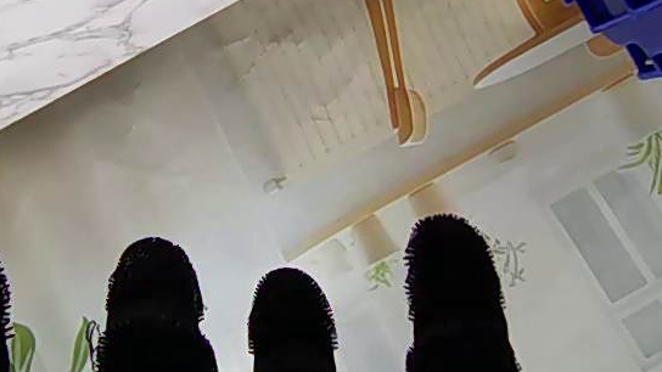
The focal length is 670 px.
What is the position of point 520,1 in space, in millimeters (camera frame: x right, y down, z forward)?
(179, -175, 618)

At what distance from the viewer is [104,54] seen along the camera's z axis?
405 millimetres

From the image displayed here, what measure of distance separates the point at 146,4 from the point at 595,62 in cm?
43.6

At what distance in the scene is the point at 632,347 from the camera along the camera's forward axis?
0.582 metres

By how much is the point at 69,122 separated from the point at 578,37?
1.508 ft

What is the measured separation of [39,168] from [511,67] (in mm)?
418

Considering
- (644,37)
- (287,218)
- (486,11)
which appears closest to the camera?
(644,37)

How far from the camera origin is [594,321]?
23.03 inches

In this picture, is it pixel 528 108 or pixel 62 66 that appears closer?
pixel 62 66

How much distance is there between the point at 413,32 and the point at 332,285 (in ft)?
0.761

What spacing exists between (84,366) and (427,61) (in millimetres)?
373

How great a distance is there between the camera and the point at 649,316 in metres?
0.585

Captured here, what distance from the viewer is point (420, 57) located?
0.591 meters

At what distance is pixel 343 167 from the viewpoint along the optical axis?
1.882 ft

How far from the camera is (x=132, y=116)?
1.686 ft

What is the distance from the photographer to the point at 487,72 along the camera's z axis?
0.611m

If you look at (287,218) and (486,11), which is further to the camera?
(486,11)

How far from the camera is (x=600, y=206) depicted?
0.598 m

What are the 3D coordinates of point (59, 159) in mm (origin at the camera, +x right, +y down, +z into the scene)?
(-209, -21, 507)

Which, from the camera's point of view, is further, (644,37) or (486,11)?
(486,11)

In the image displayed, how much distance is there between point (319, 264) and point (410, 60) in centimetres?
19.6

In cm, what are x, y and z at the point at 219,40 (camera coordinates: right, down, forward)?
(-9.1, -11.8, 52.8)

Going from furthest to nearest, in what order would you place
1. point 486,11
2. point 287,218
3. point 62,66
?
point 486,11, point 287,218, point 62,66
